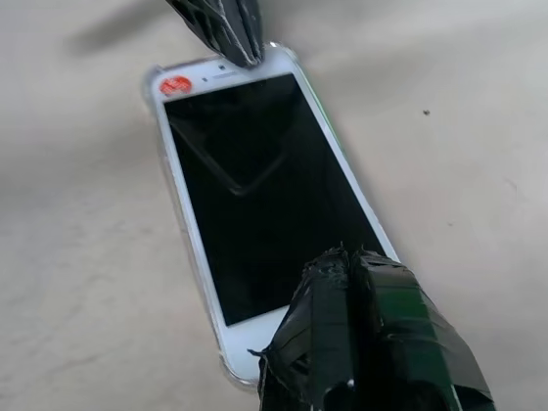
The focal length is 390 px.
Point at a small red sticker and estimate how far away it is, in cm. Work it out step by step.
Position in the image: (177, 85)
Edge pixels: (159, 87), (191, 83)
Span in the image = sqrt((191 - 159)^2 + (87 - 83)^2) = 32 px
Real span: about 1.2 cm
Depth = focal length * real span / span in the image = 390 * 1.2 / 32 = 14.6 cm
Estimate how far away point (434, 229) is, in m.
0.129
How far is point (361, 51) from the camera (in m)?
0.160
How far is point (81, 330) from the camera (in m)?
0.110
